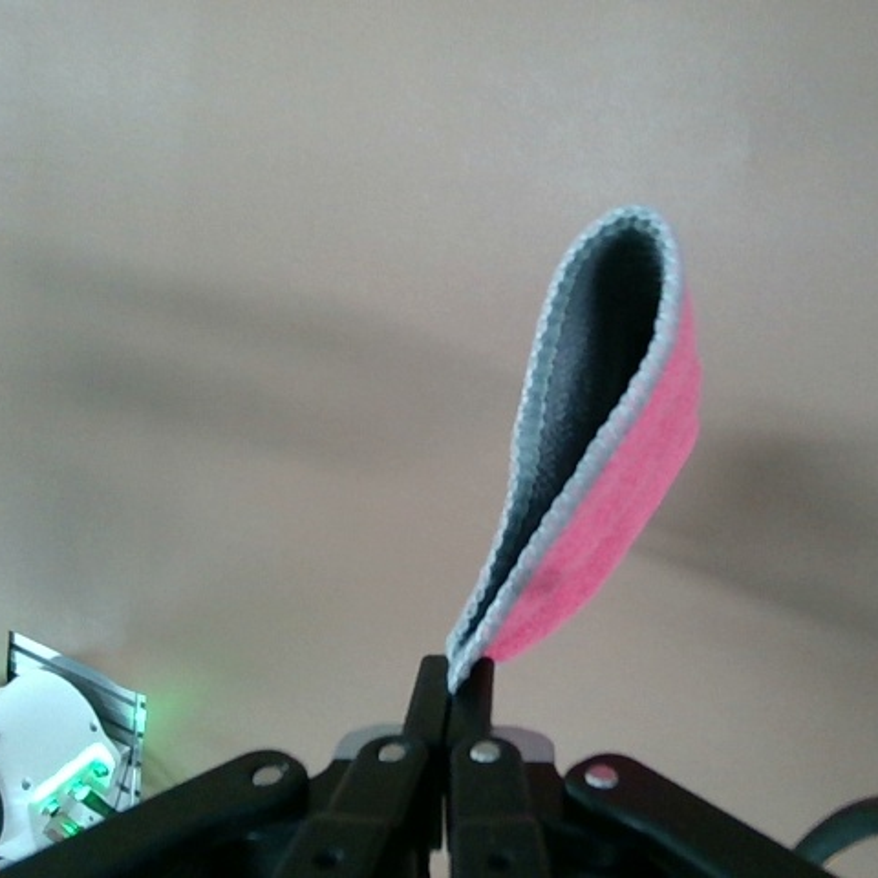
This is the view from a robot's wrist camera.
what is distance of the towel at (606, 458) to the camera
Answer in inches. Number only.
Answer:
6.4
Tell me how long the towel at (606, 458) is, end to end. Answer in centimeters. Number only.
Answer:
10.4
